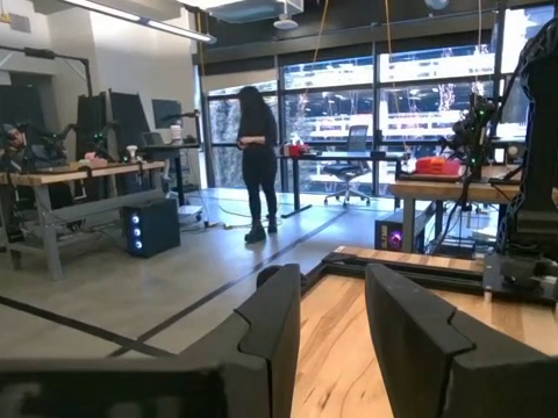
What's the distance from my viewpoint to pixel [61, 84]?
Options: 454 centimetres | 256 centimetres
454 centimetres

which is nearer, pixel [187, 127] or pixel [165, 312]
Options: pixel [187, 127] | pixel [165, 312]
pixel [165, 312]

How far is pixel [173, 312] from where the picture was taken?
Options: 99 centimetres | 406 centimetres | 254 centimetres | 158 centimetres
254 centimetres

